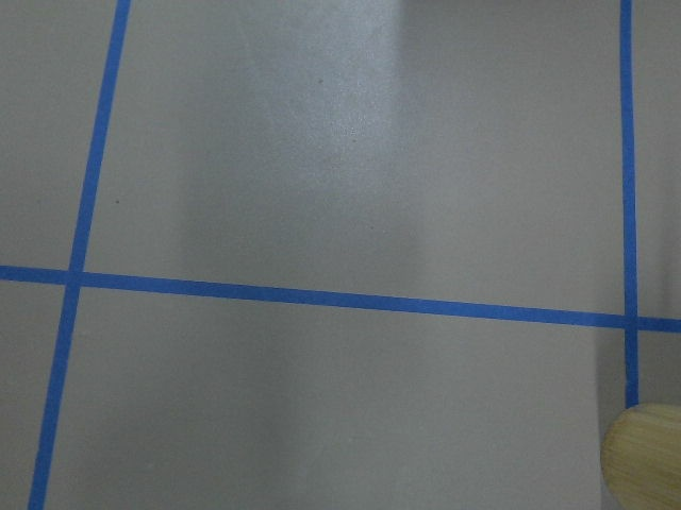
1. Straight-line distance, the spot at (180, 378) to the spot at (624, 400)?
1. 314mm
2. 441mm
1. 314mm
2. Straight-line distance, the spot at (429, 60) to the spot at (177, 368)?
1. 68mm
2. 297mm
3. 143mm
2. 297mm
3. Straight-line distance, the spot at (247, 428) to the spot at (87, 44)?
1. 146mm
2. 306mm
2. 306mm
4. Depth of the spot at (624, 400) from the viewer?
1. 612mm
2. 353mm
2. 353mm
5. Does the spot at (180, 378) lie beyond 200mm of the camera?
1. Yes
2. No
1. Yes
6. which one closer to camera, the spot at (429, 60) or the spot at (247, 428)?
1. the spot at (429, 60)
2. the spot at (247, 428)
2. the spot at (247, 428)
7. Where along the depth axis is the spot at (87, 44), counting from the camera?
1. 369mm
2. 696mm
1. 369mm
